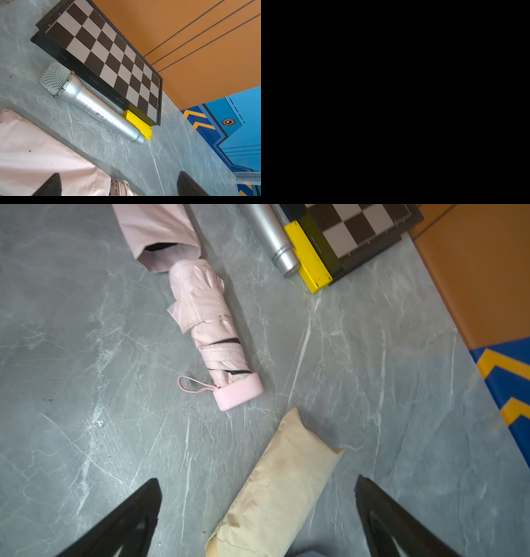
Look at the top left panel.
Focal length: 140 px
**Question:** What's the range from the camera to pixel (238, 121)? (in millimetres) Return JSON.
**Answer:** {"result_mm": 577}

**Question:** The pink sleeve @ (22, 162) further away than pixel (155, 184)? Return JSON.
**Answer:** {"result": false}

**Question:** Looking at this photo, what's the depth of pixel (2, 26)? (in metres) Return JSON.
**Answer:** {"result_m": 0.204}

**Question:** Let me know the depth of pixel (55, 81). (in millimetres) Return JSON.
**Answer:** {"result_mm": 196}

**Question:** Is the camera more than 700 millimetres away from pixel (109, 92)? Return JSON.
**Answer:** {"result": false}

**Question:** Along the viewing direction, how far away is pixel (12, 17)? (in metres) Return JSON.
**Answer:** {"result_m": 0.219}

